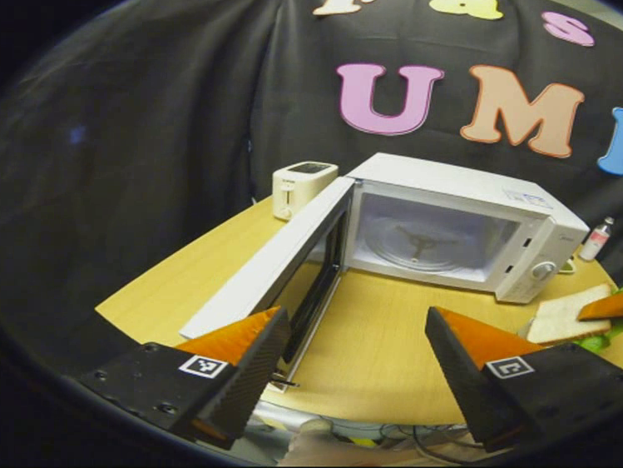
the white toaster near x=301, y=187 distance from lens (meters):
0.647
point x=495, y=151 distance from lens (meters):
0.571
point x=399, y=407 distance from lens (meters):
0.253
